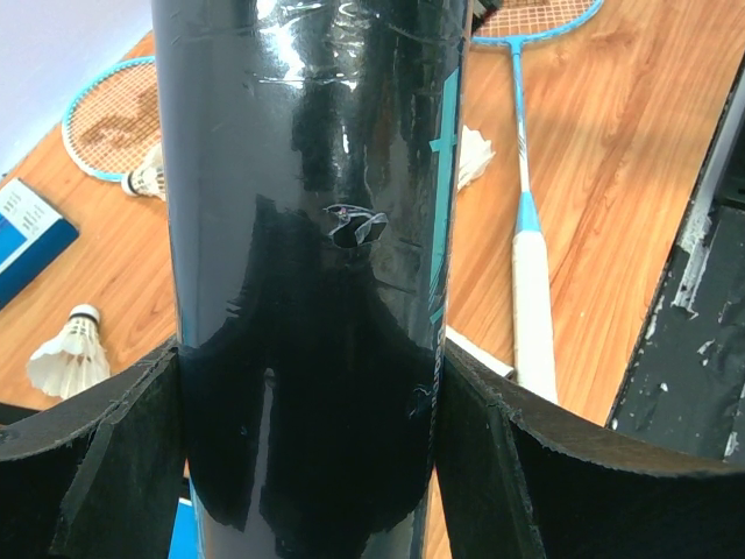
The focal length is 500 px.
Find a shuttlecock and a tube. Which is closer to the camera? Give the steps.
Shuttlecock: pixel (66, 366), depth ~ 42.4 cm
Tube: pixel (310, 84), depth ~ 8.1 cm
Comparison: 8.1 < 42.4
Closer: tube
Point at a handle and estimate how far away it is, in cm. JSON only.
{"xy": [532, 297], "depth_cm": 37.4}
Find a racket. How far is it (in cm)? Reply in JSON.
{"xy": [111, 122], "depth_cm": 62.9}
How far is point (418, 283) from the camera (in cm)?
9.7
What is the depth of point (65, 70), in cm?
67.1
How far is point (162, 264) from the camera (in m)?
0.501
